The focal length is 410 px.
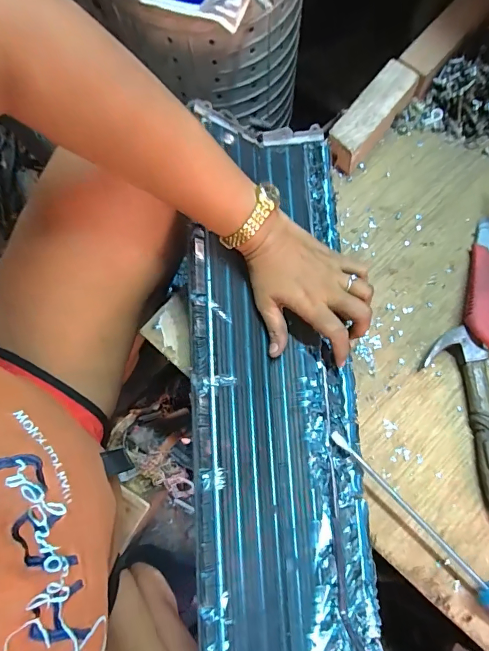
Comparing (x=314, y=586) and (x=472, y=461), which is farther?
(x=472, y=461)

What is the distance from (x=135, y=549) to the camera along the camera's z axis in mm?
650

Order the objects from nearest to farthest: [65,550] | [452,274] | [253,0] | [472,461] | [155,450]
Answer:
1. [65,550]
2. [472,461]
3. [452,274]
4. [253,0]
5. [155,450]

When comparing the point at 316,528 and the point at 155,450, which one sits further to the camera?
the point at 155,450

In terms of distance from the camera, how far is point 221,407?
14.49 inches

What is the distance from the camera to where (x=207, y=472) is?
34.6 cm

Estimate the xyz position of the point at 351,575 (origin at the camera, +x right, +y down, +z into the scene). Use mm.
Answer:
(100, 234, 346)

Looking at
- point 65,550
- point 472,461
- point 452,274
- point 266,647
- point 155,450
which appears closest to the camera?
point 65,550

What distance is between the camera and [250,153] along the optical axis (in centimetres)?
49.1

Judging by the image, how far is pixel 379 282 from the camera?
1.498 feet

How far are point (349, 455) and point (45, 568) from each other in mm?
265

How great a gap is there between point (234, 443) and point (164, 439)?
0.363m

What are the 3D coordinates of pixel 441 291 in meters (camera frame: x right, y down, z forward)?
(0.221, -0.033, 0.448)

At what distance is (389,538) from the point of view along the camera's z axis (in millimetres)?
373

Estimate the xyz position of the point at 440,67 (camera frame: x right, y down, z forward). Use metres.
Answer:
(0.229, -0.289, 0.500)

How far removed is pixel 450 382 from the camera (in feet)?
1.364

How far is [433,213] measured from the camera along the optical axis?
0.476 meters

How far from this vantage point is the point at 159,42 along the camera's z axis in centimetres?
60.9

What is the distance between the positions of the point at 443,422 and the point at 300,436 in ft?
0.502

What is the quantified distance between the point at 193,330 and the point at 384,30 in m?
0.874

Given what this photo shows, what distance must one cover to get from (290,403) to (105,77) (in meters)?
0.287

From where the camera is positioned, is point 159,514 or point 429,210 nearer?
point 429,210

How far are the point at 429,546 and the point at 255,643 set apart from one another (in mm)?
189
